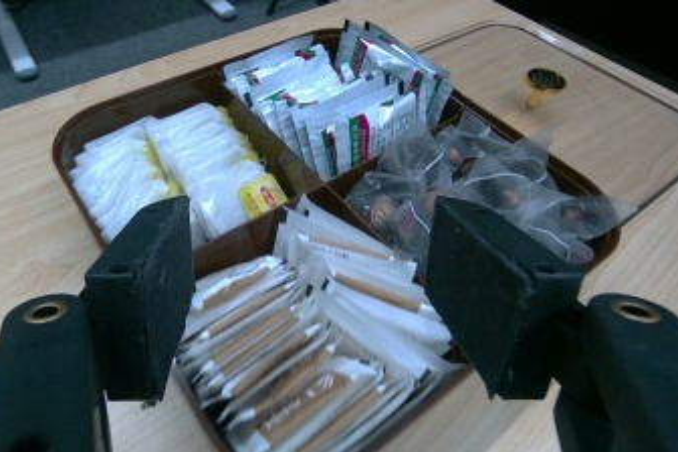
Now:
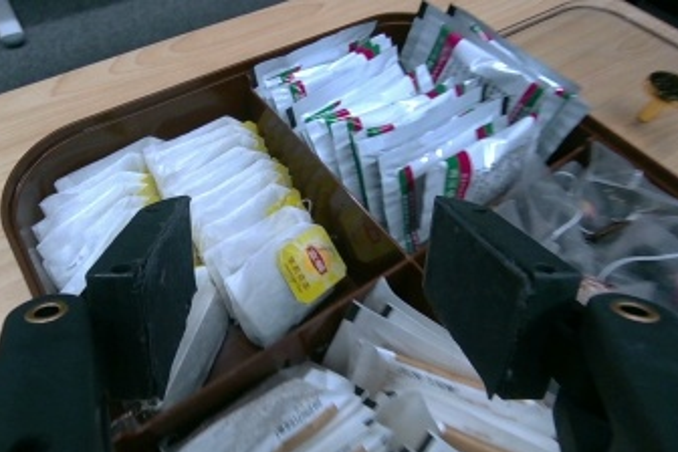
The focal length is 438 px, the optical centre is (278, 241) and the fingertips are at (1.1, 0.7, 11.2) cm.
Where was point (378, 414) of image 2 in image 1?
[296, 272]
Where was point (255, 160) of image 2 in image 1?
[224, 130]
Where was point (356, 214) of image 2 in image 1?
[297, 168]
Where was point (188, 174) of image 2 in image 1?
[176, 139]
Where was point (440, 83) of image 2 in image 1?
[358, 75]
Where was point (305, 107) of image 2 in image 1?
[258, 93]
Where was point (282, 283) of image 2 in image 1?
[242, 210]
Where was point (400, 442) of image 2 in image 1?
[308, 282]
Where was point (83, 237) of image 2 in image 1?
[104, 179]
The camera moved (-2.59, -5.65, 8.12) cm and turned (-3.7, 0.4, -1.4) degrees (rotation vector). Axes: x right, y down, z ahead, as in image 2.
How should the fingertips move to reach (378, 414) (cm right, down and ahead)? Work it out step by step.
Match in image 1: (296, 272)
Lens distortion: small
With the camera's turn undone = (296, 272) rotated by (3.7, -0.4, 1.4) degrees = (292, 244)
Shift in y = 244 − 414 = -170 px
Pixels from centre = 244 − 241 = 3 px
Depth = (focal length × move down − pixels from centre × move ahead) / shift = (438 × (-5.65) − 3 × 8.12) / (-170) = (-2474.7 − 24.36) / (-170) = -2499.06 / (-170) = 14.7 cm
Right of the camera = (x − centre x) × depth / focal length = (378 − 278) × 14.7 / 438 = 3.4 cm
Down from the camera = (y − centre y) × depth / focal length = (414 − 241) × 14.7 / 438 = 5.8 cm
Offset = (right, down, depth) − fingertips = (3.4, 5.8, 14.7) − (1.1, 0.7, 11.2) = (2.3, 5.1, 3.5) cm
If I closed now, would that point be between the fingertips? no
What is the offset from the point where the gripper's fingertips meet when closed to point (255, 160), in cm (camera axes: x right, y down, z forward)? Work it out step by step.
Match in image 1: (224, 130)
Lens distortion: small
With the camera's turn undone = (224, 130) rotated by (3.7, -0.4, 1.4) degrees = (223, 98)
Shift in y = 98 − 160 = -62 px
Pixels from centre = 98 − 241 = -143 px
Depth = (focal length × move down − pixels from centre × move ahead) / shift = (438 × (-5.65) − (-143) × 8.12) / (-62) = (-2474.7 − (-1161.16)) / (-62) = -1313.54 / (-62) = 21.2 cm
Right of the camera = (x − centre x) × depth / focal length = (255 − 278) × 21.2 / 438 = -1.1 cm
Down from the camera = (y − centre y) × depth / focal length = (160 − 241) × 21.2 / 438 = -3.9 cm
Offset = (right, down, depth) − fingertips = (-1.1, -3.9, 21.2) − (1.1, 0.7, 11.2) = (-2.2, -4.6, 10.0) cm
If I closed now, would that point be between the fingertips? no
